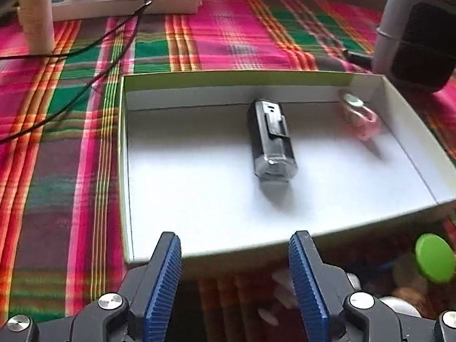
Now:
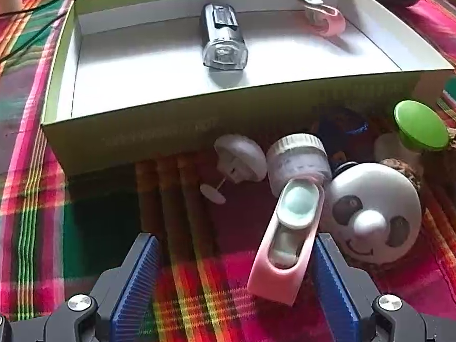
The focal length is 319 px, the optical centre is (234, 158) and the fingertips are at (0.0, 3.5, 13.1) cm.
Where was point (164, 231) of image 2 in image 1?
[225, 341]
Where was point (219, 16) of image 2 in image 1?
[272, 123]
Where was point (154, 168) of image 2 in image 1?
[215, 287]
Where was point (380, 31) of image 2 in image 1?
[411, 139]
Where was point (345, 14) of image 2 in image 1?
[380, 114]
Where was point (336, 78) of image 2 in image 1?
[373, 224]
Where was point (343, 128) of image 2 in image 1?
[375, 265]
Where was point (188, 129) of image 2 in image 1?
[251, 264]
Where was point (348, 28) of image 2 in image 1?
[381, 130]
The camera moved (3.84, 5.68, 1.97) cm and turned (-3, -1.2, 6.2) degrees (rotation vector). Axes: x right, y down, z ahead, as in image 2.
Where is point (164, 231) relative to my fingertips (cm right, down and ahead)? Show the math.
Match in image 1: (225, 341)
Lens distortion: too large to triangulate
Depth ≈ 13.0 cm
Right of the camera ≈ -3.0 cm
Down from the camera ≈ 3.1 cm
Offset = (right, down, depth) - fingertips = (-3.0, 3.1, 13.0) - (0.0, 3.5, 13.1) = (-3.0, -0.4, -0.1) cm
Between the fingers? maybe
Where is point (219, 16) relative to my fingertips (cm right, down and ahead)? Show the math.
Match in image 1: (272, 123)
Lens distortion: too large to triangulate
Depth ≈ 20.4 cm
Right of the camera ≈ -1.0 cm
Down from the camera ≈ -9.8 cm
Offset = (right, down, depth) - fingertips = (-1.0, -9.8, 20.4) - (0.0, 3.5, 13.1) = (-1.0, -13.3, 7.3) cm
Between the fingers? no
